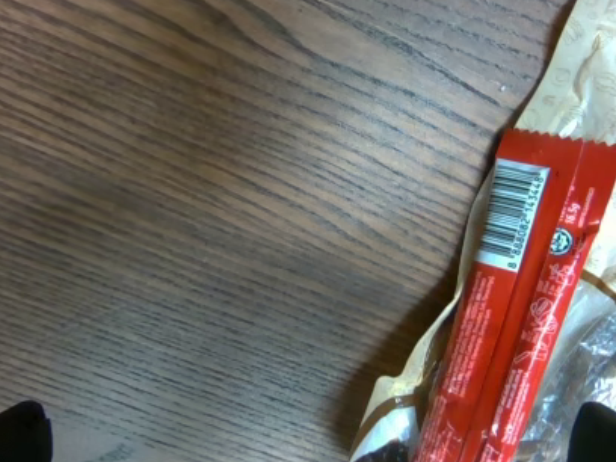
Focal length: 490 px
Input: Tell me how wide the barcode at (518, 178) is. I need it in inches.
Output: 0.5in
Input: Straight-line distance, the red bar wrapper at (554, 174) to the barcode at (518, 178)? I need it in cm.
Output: 1.0cm
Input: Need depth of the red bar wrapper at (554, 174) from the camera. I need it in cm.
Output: 14.4cm
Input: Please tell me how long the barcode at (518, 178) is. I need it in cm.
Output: 3.2cm
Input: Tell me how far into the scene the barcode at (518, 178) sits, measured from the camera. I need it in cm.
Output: 14.8cm
